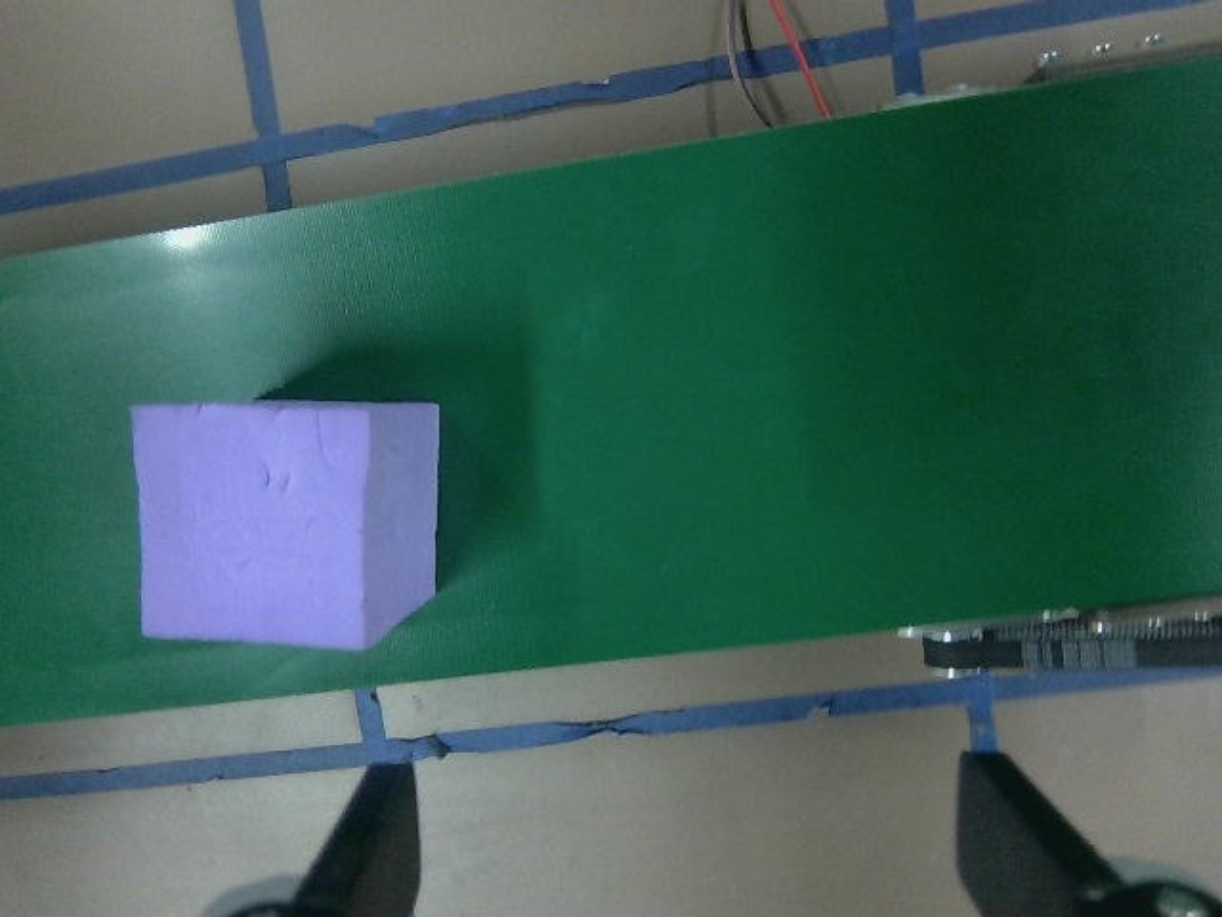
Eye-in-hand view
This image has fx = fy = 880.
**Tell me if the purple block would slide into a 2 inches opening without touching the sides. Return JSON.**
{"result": false}

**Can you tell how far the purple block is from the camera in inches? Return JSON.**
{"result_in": 8.8}

